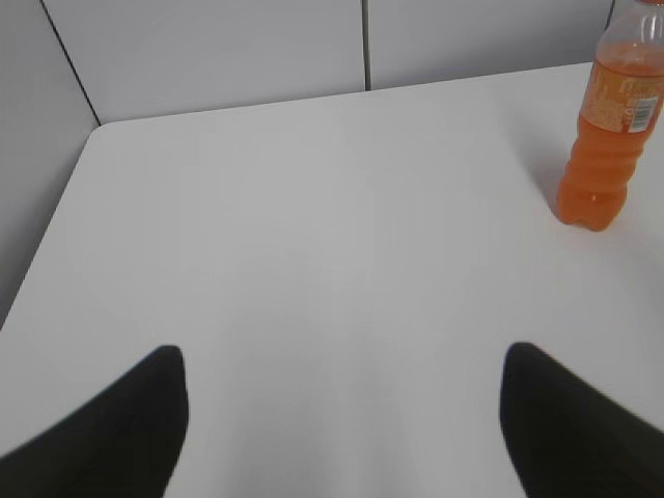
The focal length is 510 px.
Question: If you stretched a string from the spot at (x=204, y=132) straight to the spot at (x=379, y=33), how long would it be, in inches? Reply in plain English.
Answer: The segment joining the spot at (x=204, y=132) and the spot at (x=379, y=33) has a length of 10.7 in.

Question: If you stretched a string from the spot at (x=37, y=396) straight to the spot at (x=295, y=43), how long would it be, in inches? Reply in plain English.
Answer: The segment joining the spot at (x=37, y=396) and the spot at (x=295, y=43) has a length of 20.0 in.

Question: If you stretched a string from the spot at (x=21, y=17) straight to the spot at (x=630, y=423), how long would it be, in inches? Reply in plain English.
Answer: The segment joining the spot at (x=21, y=17) and the spot at (x=630, y=423) has a length of 27.3 in.

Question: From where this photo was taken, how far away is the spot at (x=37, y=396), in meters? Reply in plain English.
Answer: From the viewpoint of this photo, the spot at (x=37, y=396) is 0.419 m away.

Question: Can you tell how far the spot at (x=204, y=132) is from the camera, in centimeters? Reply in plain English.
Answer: The distance between the lens and the spot at (x=204, y=132) is 69.3 cm.

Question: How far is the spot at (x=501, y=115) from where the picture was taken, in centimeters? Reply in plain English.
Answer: Along the camera's viewing axis, the spot at (x=501, y=115) is 65.5 cm out.

